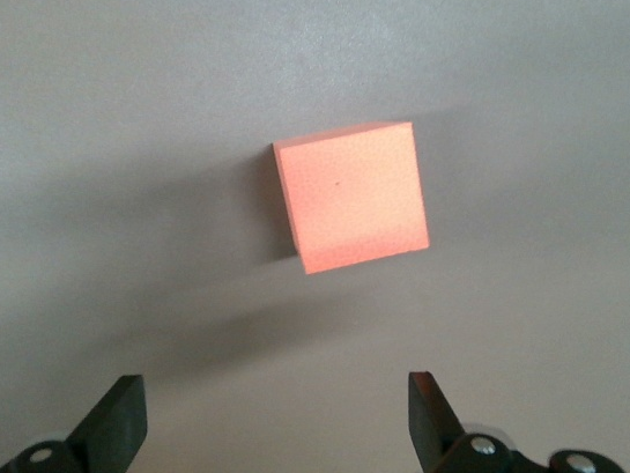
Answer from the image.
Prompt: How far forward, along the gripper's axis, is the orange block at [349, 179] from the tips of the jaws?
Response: About 48 mm.

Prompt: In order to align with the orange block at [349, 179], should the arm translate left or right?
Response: Right.

